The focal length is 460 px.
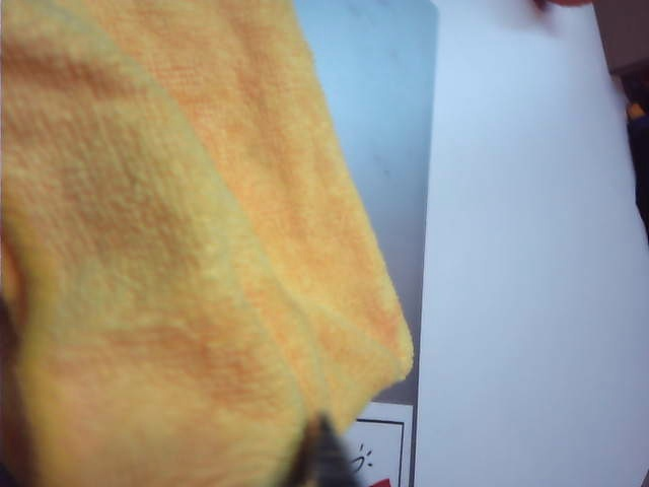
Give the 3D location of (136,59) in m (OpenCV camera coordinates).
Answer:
(-0.051, -0.048, 0.119)

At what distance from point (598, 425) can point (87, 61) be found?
46.7cm

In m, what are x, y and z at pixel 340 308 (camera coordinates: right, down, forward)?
(0.002, 0.022, 0.156)

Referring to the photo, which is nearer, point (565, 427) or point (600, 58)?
point (565, 427)

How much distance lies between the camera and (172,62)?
0.13 m

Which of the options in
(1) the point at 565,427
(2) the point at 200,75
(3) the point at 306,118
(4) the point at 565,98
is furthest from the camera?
(4) the point at 565,98

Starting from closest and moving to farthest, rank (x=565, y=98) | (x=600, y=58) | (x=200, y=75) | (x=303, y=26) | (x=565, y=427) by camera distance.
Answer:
(x=200, y=75)
(x=303, y=26)
(x=565, y=427)
(x=565, y=98)
(x=600, y=58)

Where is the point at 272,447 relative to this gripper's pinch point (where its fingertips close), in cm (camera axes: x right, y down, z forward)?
(-0.5, 1.1, 1.6)

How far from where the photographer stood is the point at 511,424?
1.009ft

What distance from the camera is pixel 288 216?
0.15 metres

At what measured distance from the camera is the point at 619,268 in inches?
19.86

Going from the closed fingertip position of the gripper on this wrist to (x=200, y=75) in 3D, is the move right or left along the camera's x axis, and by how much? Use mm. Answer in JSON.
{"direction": "left", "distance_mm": 31}

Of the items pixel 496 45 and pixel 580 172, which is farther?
pixel 580 172

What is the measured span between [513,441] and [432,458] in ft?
0.30

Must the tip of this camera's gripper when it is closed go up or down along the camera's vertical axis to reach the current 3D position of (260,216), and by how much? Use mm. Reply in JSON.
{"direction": "up", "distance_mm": 47}

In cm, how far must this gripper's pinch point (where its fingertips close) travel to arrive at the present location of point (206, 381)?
2.4

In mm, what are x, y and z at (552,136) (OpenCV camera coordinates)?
(201, -100, 426)

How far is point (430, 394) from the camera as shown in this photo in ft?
0.83

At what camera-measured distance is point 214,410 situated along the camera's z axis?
107 millimetres

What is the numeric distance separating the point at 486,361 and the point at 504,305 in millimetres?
47

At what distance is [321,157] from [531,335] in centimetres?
25.6

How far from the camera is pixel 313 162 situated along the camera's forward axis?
162 millimetres

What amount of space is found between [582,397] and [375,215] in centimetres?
29.7

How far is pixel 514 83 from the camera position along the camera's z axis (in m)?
0.39

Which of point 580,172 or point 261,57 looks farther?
point 580,172

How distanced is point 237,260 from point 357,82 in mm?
130

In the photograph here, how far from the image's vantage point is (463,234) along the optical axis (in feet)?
0.99
